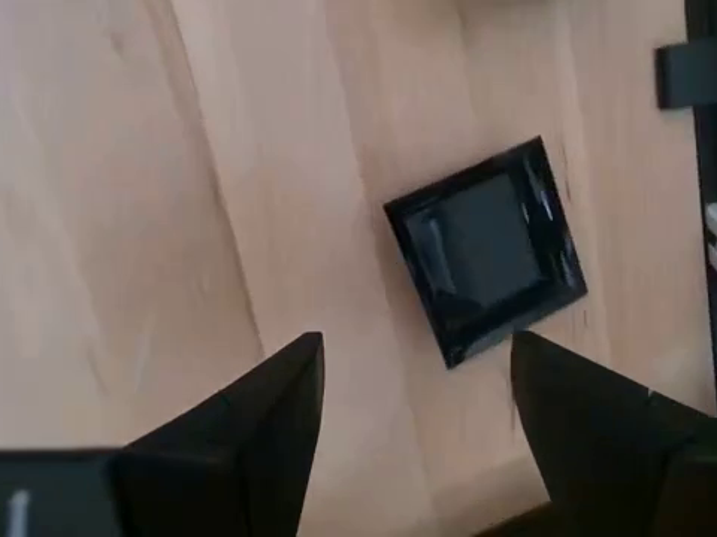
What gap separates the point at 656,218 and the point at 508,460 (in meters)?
0.123

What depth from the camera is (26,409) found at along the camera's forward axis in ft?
0.493

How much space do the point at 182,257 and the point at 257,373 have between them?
8.7 centimetres

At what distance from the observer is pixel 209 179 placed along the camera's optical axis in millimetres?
157

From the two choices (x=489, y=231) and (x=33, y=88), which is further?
(x=489, y=231)

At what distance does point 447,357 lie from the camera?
0.178 meters

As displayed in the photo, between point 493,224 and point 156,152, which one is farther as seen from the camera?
point 493,224

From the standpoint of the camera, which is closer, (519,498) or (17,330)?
(17,330)

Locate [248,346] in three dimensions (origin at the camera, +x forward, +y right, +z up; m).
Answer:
(0.166, -0.037, -0.027)

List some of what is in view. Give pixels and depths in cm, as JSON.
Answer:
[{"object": "small square plate", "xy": [489, 249], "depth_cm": 17.7}]

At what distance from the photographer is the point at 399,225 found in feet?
0.551

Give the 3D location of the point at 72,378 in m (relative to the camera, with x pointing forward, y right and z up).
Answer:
(0.153, -0.089, -0.034)

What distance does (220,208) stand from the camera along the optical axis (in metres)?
0.159

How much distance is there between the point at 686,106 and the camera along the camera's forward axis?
0.641 ft

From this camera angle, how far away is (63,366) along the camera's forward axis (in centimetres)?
15.2

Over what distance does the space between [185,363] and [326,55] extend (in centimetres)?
11.2

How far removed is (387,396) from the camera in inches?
7.16

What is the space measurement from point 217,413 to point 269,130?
11.3cm
